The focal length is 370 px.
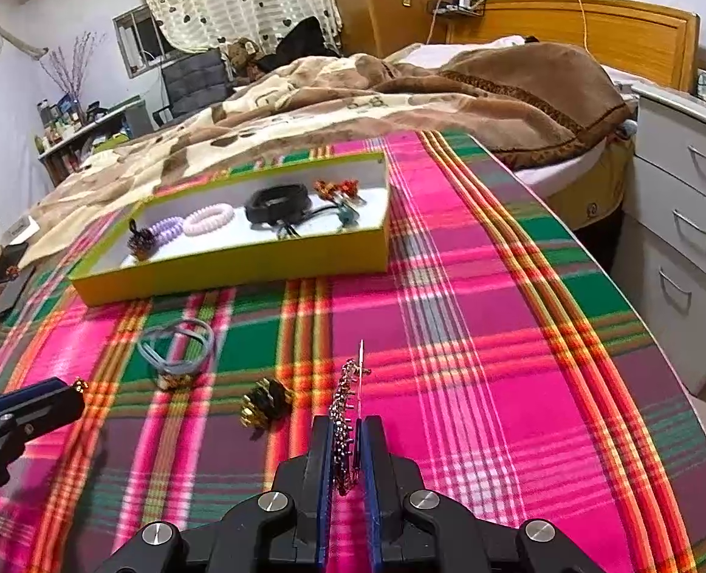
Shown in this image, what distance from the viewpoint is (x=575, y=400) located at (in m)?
0.145

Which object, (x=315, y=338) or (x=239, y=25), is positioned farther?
(x=239, y=25)

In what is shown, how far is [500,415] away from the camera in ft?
0.484

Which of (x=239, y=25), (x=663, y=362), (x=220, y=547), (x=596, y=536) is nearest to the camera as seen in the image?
(x=220, y=547)

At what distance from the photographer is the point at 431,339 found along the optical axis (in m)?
0.190

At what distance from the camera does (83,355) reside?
23.1 cm

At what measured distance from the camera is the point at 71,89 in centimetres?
187.0

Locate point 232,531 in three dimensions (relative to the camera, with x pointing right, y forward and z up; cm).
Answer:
(-2.4, 5.9, -4.7)

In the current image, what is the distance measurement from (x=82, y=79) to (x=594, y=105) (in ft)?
9.828

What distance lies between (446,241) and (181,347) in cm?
19.1

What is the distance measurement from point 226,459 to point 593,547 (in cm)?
16.1

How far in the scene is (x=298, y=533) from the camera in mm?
63

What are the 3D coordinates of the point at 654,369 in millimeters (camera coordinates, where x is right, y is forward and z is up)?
(158, 145, -37)

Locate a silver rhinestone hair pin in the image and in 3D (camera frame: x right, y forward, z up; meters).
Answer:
(346, 412), at (-0.003, 0.136, -0.047)

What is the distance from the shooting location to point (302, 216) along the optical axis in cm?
31.2

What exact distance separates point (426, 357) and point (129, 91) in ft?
9.670

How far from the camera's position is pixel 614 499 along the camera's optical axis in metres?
0.103

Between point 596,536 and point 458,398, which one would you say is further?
point 458,398
